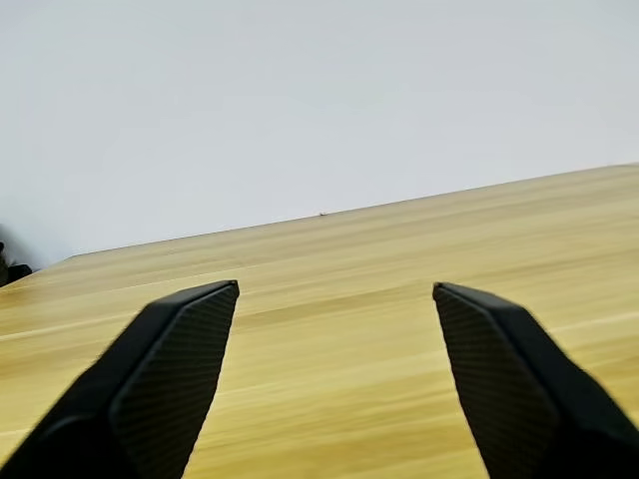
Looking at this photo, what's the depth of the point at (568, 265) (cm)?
33.4 centimeters.
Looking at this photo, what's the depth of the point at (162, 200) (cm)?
66.0 centimeters.
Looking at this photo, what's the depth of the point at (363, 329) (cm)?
27.4 centimeters.
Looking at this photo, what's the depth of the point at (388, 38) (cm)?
57.8 centimeters.
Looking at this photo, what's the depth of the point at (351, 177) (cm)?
66.8 centimeters.
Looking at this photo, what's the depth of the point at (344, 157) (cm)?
65.3 centimeters.
